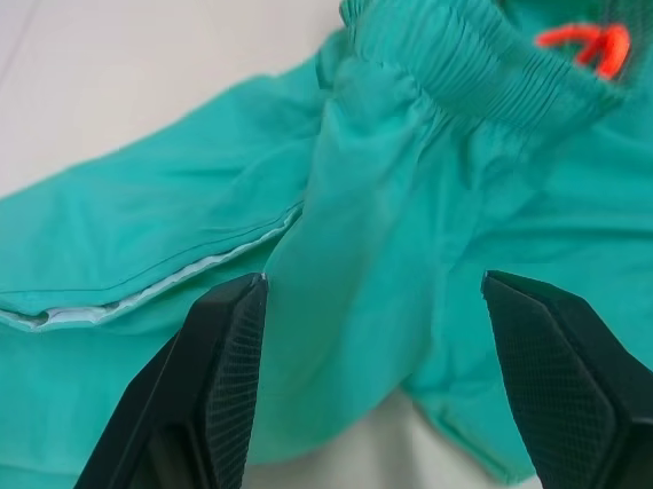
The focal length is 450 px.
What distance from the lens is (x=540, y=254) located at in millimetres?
165

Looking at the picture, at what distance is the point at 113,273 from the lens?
0.538ft

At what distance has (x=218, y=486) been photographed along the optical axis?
66mm

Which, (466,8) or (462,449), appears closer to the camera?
(466,8)

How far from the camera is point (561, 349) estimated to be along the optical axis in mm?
69

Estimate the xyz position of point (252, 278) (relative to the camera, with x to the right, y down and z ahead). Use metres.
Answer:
(-0.015, 0.007, 0.093)

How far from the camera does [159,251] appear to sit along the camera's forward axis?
0.538 ft

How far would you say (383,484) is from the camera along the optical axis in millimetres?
144

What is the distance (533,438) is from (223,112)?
19.3cm

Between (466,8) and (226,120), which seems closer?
(466,8)

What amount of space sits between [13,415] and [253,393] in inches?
4.74

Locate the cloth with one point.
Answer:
[349,198]

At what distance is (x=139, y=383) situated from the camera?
6.6 cm

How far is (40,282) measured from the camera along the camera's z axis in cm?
16.8

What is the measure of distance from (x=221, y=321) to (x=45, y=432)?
0.122 meters

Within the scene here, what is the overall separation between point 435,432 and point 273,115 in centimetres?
15.0

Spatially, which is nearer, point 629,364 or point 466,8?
point 629,364

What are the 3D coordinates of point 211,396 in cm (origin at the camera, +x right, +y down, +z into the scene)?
(-1.6, 2.2, 6.5)
